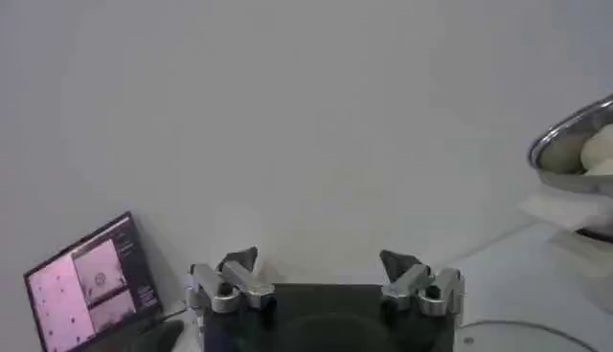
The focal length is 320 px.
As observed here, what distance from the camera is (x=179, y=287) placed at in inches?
32.01

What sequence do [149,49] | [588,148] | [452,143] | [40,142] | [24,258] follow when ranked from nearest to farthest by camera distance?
[588,148], [452,143], [149,49], [40,142], [24,258]

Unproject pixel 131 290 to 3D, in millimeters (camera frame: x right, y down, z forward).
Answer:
(-415, 274, 754)

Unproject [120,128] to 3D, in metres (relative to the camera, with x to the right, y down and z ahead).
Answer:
(-0.439, -0.114, 0.749)

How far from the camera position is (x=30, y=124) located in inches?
31.00

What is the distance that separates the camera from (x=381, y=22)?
0.610 metres

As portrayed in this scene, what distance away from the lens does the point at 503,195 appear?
640mm

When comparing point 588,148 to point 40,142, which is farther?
point 40,142

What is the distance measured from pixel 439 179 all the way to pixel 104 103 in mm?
778

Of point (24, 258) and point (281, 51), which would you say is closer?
point (281, 51)

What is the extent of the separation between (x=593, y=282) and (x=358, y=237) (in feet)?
1.277

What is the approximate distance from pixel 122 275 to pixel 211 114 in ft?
1.479

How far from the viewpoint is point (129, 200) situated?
0.784 m

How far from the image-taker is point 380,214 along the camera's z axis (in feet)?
2.258

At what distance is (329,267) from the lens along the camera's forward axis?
733mm

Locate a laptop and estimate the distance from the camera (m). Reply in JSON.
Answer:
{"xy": [85, 283], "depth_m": 0.795}

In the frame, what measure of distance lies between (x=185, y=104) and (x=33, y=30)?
0.409 m

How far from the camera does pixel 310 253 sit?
734 millimetres
